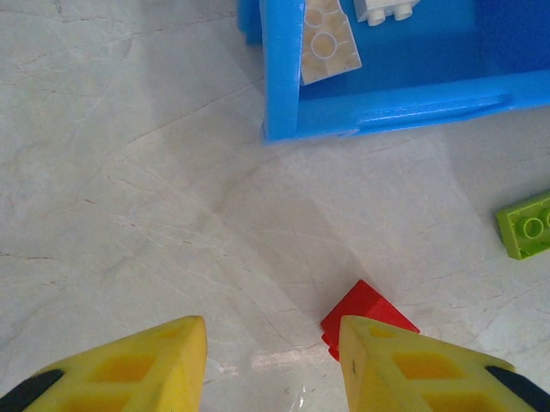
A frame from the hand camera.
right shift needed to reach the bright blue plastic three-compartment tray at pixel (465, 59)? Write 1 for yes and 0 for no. 1
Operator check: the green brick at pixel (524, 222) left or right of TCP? Confirmed: right.
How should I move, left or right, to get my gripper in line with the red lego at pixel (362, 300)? It's right for the red lego at pixel (362, 300).
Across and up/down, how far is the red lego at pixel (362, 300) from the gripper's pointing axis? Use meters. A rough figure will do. Move the gripper 0.05m right and 0.06m down.
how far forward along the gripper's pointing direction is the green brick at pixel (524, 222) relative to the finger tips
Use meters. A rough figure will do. 0.11m along the approach axis.
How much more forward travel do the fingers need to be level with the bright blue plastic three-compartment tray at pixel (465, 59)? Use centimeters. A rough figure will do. Approx. 15cm.
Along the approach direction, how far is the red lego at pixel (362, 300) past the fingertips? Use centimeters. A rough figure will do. Close to 8cm.
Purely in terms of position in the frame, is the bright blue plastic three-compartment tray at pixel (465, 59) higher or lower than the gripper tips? The bright blue plastic three-compartment tray at pixel (465, 59) is higher in the frame.
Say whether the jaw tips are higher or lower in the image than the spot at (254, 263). In the image, the jaw tips appear lower than the spot at (254, 263).
